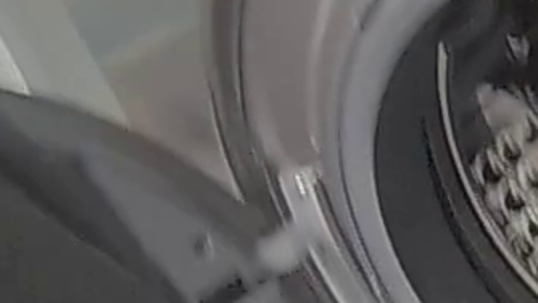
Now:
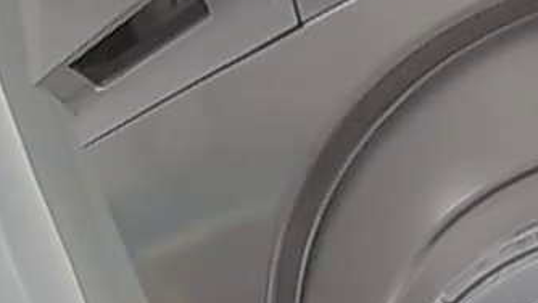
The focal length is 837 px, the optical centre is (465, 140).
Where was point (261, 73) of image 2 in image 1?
out of view
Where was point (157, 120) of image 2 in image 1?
out of view
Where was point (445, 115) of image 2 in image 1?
out of view
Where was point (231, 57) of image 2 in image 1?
out of view
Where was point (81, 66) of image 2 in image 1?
out of view
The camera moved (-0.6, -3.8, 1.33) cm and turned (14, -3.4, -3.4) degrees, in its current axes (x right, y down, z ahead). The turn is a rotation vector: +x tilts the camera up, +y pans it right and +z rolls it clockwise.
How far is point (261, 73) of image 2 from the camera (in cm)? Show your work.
Match in image 1: out of view, so can't triangulate
Estimated depth ≈ 31.5 cm
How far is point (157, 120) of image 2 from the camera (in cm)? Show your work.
Match in image 1: out of view, so can't triangulate
Estimated depth ≈ 37.3 cm
